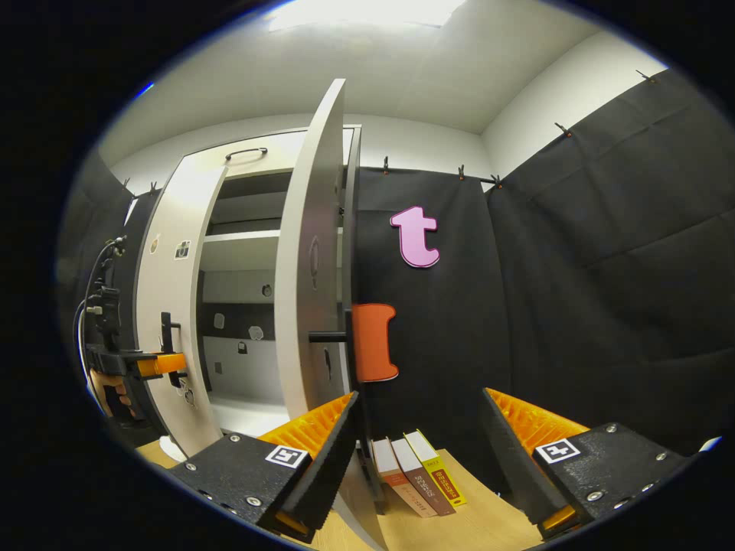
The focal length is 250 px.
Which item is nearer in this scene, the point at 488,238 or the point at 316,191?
the point at 316,191

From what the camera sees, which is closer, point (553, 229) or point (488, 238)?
point (553, 229)

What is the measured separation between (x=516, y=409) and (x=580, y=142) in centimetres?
97.7

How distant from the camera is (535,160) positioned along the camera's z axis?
759 mm

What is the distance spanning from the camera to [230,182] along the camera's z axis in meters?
0.49

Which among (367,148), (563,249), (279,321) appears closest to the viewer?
(279,321)

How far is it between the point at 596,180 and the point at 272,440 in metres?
0.94

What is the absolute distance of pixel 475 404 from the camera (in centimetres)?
83.1

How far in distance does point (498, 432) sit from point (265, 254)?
586 millimetres

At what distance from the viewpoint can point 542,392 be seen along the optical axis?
0.65m

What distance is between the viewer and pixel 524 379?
30.54 inches

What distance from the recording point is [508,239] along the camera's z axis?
98.5 centimetres

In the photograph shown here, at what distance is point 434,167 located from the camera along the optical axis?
1.80 meters

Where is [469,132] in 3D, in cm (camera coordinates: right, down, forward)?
(97.3, -173.3, 200.0)

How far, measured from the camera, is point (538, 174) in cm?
75.2

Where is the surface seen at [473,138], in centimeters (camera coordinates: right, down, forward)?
(99.8, -163.3, 197.5)

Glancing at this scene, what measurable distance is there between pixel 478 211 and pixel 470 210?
42 mm

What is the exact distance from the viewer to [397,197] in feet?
3.55

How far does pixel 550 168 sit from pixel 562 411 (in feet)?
3.49

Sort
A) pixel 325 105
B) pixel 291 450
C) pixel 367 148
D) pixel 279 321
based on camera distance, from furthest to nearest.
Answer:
pixel 367 148 > pixel 325 105 > pixel 279 321 > pixel 291 450

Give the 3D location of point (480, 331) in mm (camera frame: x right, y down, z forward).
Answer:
(470, 273, 928)

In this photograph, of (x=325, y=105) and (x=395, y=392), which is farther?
(x=395, y=392)

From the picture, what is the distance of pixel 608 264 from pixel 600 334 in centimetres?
24.6
